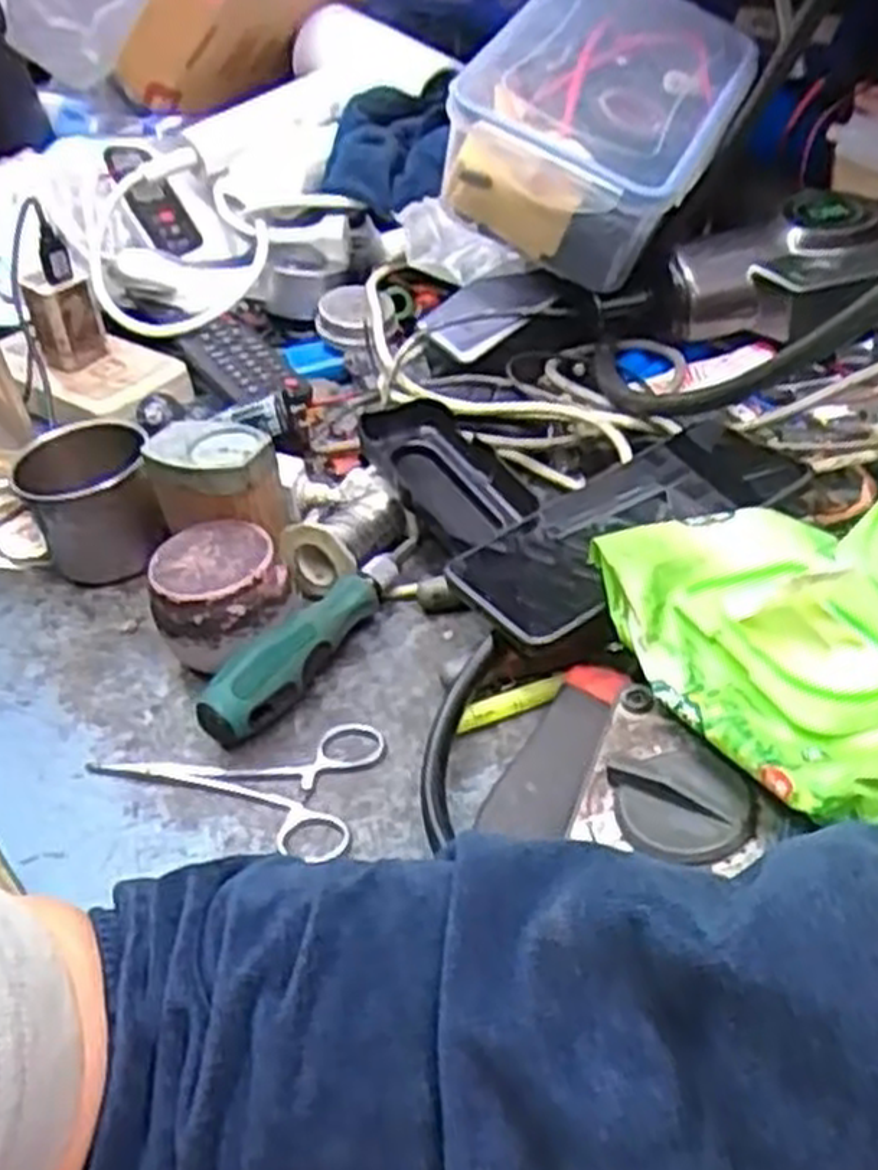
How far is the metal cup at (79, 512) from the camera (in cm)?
57.6
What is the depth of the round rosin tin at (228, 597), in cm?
49.9
